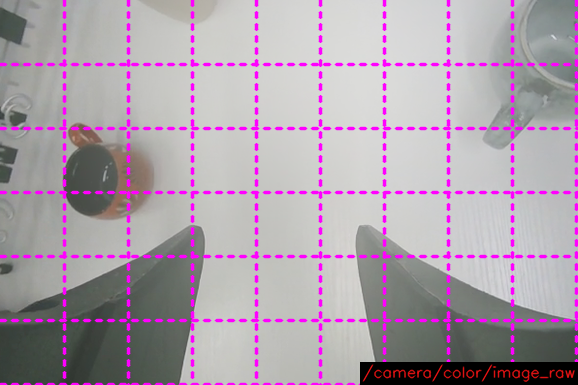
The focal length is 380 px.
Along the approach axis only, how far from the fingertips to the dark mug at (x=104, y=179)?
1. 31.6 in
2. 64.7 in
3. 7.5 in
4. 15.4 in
3
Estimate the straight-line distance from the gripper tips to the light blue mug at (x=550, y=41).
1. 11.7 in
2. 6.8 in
1
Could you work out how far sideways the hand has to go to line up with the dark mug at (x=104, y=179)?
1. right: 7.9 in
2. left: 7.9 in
2
